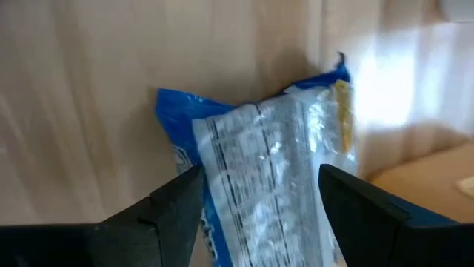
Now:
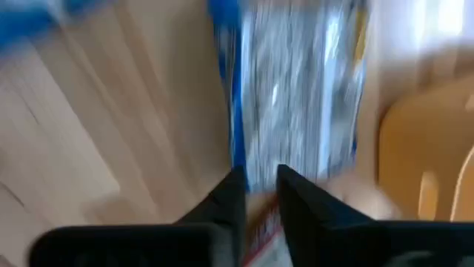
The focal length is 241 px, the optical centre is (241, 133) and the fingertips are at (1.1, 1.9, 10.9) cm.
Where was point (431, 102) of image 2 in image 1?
[416, 176]
